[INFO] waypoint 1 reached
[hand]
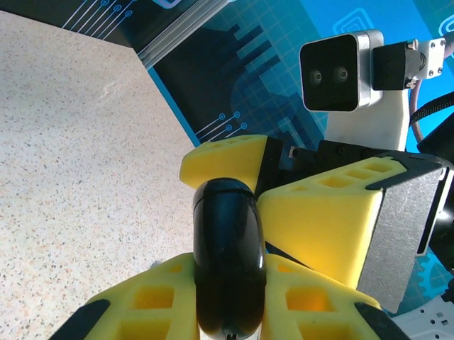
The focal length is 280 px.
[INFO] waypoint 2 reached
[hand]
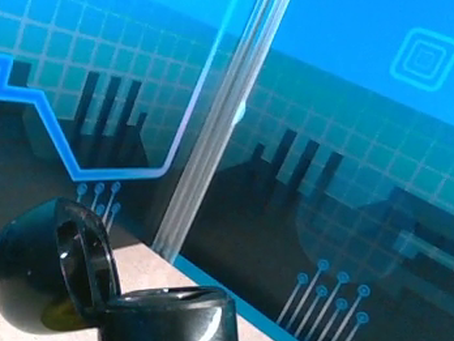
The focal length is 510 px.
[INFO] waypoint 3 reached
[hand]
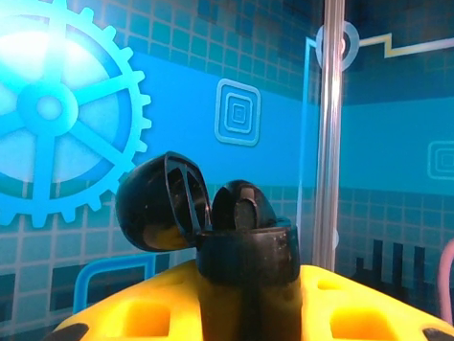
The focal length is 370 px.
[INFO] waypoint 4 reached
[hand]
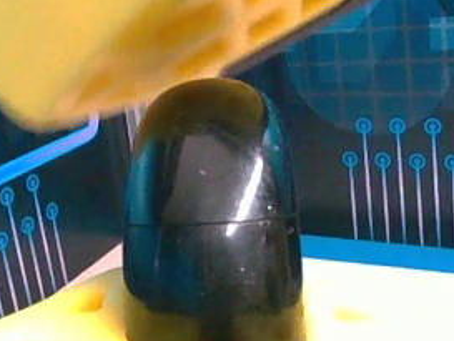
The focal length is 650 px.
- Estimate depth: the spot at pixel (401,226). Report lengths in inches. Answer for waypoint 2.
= 30.9
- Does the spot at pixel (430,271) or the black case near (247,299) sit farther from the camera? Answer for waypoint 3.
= spot at pixel (430,271)
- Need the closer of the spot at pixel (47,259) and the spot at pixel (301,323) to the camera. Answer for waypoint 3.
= spot at pixel (301,323)
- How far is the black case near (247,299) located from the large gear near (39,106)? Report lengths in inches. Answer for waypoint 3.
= 18.6
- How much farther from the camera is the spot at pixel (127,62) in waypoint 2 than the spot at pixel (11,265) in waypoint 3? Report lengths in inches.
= 9.0
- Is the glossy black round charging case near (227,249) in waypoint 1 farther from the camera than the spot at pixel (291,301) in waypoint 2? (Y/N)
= N
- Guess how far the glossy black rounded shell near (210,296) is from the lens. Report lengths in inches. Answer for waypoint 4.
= 2.6
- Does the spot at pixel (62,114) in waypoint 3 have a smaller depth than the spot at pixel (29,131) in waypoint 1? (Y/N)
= N
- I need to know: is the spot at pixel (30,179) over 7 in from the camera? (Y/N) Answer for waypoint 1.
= Y
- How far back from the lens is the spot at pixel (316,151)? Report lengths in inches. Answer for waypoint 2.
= 33.3
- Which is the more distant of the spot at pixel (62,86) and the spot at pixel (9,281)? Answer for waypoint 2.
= spot at pixel (62,86)
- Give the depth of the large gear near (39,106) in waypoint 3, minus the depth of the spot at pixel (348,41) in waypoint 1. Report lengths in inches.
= 12.6
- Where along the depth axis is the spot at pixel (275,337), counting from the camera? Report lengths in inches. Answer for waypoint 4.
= 2.7
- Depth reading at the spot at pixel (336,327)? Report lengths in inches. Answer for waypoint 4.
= 3.1
